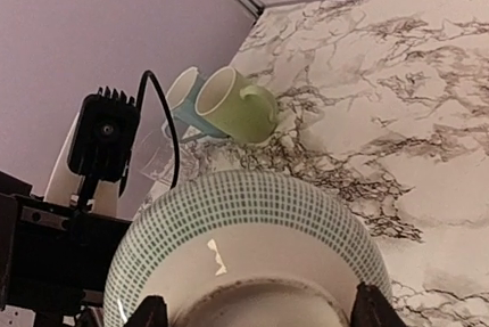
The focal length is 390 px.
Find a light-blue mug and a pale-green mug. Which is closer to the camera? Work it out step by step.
Light-blue mug: pixel (182, 95), depth ≈ 62.4 cm
Pale-green mug: pixel (232, 104), depth ≈ 51.8 cm
Depths: 51.8 < 62.4
Closer: pale-green mug
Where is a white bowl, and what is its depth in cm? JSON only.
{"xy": [235, 238], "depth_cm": 11.3}
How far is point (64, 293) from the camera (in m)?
0.204
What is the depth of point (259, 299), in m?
0.096
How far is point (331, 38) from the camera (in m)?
0.596
